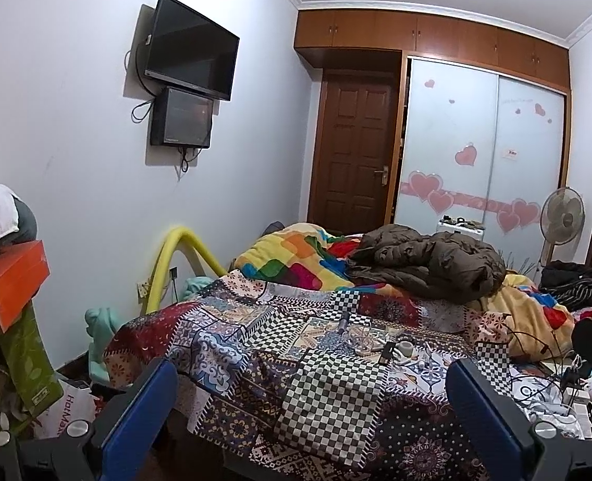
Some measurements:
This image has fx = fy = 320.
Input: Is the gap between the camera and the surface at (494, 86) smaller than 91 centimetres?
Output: No
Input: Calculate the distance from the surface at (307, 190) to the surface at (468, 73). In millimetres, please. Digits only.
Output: 2096
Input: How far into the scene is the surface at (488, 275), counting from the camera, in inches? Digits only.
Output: 35
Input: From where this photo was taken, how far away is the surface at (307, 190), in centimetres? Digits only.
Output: 353
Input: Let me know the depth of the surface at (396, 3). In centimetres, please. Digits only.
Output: 221
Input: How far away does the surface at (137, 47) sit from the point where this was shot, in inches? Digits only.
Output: 45
